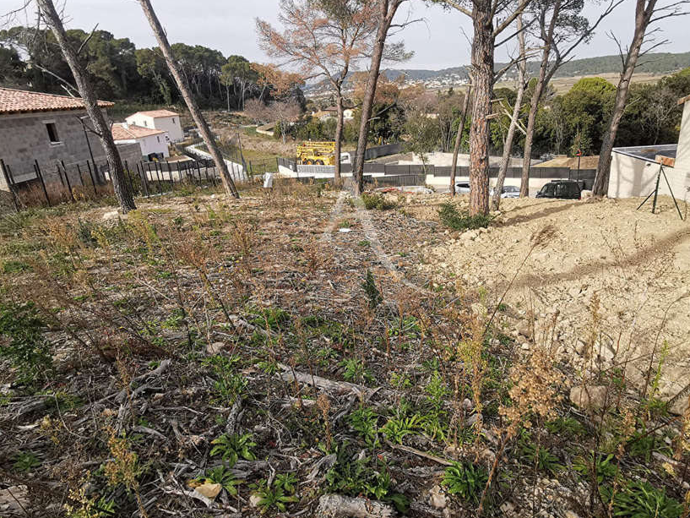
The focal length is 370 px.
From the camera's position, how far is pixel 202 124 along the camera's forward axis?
11.9 metres

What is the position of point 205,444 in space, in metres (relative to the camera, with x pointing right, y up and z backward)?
(-0.92, -1.24, -2.66)

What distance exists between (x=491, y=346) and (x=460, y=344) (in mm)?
1353

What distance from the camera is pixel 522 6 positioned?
6184mm

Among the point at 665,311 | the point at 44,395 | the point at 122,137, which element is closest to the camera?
the point at 44,395

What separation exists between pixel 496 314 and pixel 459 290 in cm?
65

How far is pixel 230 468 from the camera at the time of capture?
97.5 inches

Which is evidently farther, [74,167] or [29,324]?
[74,167]

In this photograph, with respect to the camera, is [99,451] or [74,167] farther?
[74,167]

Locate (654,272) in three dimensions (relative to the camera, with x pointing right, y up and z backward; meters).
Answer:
(4.46, -0.19, -4.92)

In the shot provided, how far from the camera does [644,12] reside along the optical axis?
9.45 m

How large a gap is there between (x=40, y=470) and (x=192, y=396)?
0.90 metres

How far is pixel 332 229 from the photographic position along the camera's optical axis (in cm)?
811

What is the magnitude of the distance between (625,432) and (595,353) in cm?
186

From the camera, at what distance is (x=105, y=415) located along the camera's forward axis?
2.81 metres

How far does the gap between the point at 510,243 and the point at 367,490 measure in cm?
570

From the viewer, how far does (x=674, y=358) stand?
366 cm

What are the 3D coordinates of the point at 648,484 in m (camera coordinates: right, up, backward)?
(1.91, -1.41, -2.25)

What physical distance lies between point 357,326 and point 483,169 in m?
5.31

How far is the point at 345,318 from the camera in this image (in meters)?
4.24

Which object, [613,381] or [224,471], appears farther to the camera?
[613,381]

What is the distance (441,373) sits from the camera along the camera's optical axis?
3.36m

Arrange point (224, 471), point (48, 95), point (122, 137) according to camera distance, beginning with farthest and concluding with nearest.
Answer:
point (122, 137) > point (48, 95) > point (224, 471)
